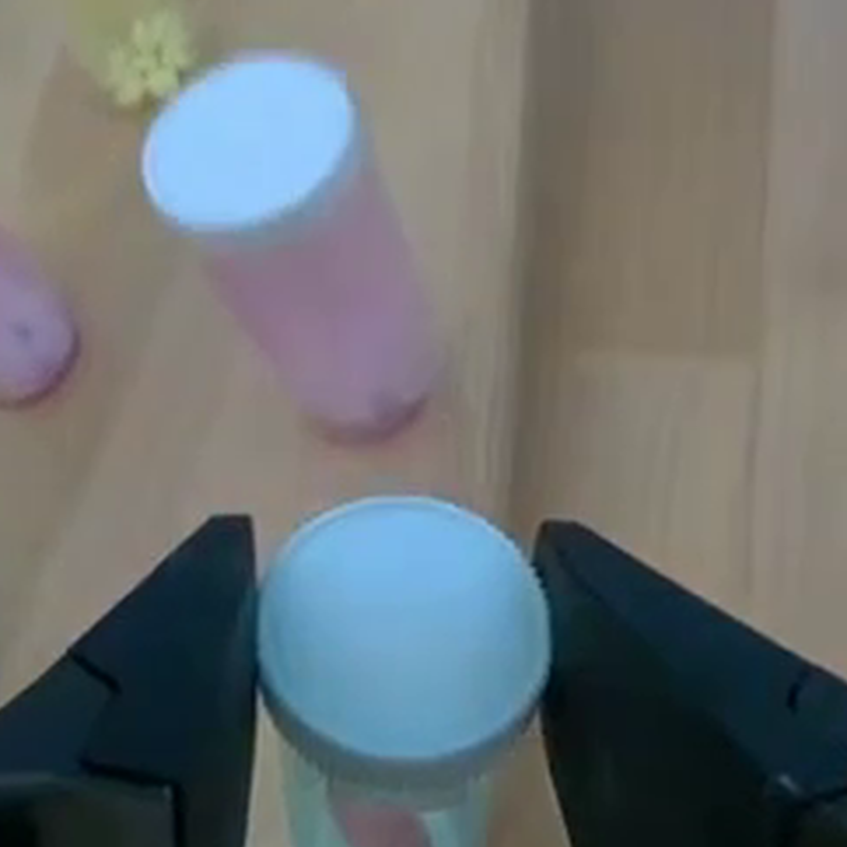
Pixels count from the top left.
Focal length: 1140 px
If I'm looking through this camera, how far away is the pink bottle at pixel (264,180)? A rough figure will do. About 13 centimeters
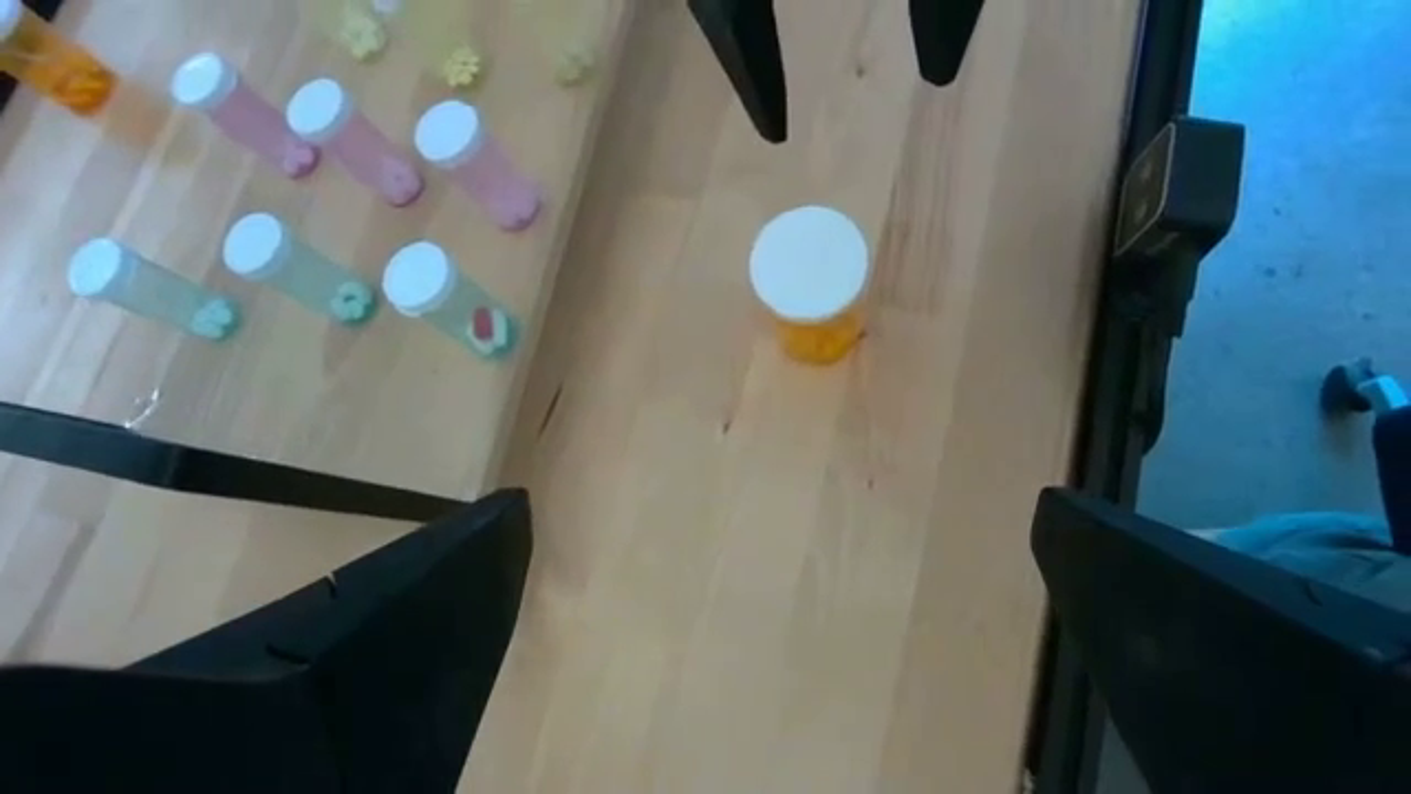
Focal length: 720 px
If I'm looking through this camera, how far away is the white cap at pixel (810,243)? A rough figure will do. About 27 centimeters
